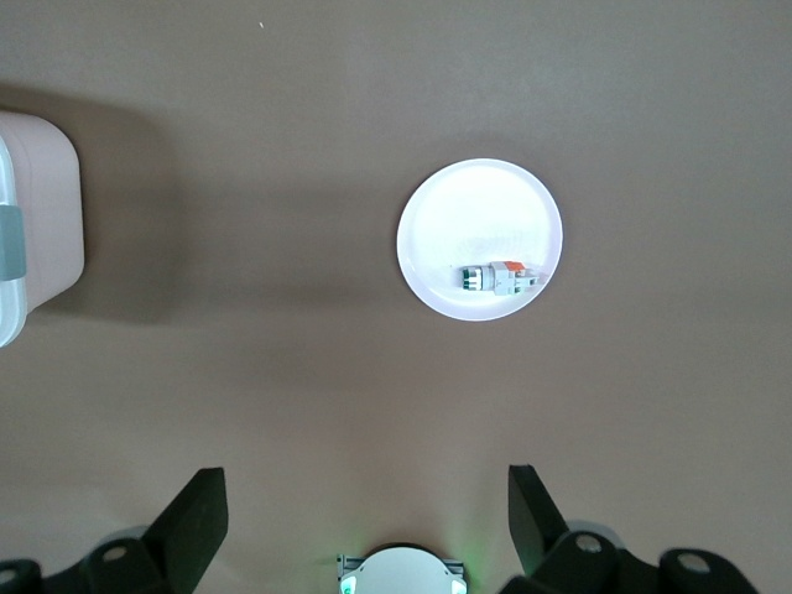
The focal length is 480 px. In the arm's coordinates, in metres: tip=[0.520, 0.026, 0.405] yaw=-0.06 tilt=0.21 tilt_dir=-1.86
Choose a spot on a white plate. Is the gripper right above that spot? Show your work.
White plate: at (483, 210)
Spot straight below the gripper: (402, 239)
Error right in the image: about 0.091 m
Error up in the image: about 0.031 m
Image right, in the arm's axes = (cos(yaw), sin(yaw)) = (cos(-0.06), sin(-0.06)) = (0.998, -0.060)
Image up, in the arm's axes = (-sin(yaw), cos(yaw)) = (0.060, 0.998)
Move = error right * image right + error up * image up = 0.091 * (0.998, -0.060) + 0.031 * (0.060, 0.998) = (0.093, 0.025) m
Goal = tip + move = (0.520, 0.026) + (0.093, 0.025) = (0.613, 0.051) m
Length of the move = sqrt(0.093^2 + 0.025^2) = 0.096 m
Lined up (within 0.02 m)? 0.096 >= 0.02, so no
